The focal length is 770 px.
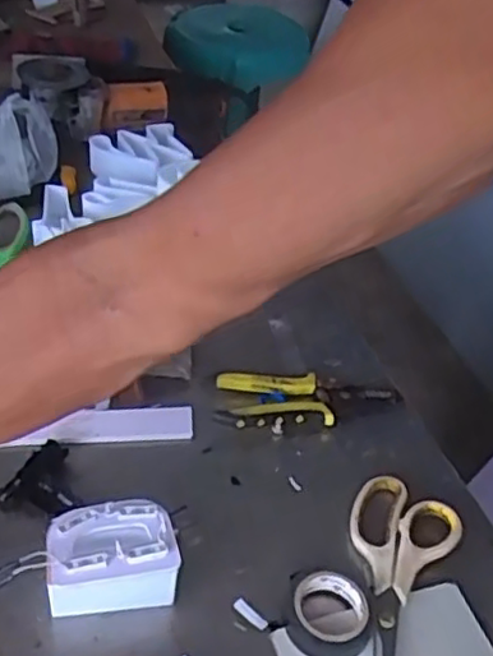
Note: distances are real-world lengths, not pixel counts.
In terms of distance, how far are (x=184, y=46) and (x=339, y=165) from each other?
1.317m

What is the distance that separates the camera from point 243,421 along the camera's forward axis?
630 millimetres

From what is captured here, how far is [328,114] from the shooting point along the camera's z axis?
10.89 inches

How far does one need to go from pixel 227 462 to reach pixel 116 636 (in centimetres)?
16.9

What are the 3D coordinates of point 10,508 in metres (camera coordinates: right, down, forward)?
(-0.174, 0.133, 0.561)

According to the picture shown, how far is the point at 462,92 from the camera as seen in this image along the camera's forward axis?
0.252 meters

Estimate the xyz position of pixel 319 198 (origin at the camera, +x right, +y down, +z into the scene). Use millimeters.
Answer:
(27, -49, 288)

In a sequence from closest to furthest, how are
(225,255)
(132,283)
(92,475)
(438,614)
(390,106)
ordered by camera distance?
(390,106) < (225,255) < (132,283) < (438,614) < (92,475)

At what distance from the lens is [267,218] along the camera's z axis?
300 millimetres

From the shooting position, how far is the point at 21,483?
0.569 metres

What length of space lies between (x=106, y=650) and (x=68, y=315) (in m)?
0.251

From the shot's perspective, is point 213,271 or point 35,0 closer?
point 213,271

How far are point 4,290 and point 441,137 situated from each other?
21.5 centimetres

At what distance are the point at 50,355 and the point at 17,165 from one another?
0.511 m

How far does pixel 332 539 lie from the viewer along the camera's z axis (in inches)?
22.71

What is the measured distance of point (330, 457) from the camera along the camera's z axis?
0.642m

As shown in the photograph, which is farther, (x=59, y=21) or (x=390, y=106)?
(x=59, y=21)

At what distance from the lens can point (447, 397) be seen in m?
1.599

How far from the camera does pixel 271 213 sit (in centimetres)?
29.8

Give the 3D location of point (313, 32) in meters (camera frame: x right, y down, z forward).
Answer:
(0.217, -0.959, 2.469)

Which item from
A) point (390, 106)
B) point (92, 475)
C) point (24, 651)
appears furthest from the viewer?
point (92, 475)

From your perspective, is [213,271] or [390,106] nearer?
[390,106]

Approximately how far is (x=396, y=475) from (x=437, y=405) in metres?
1.009
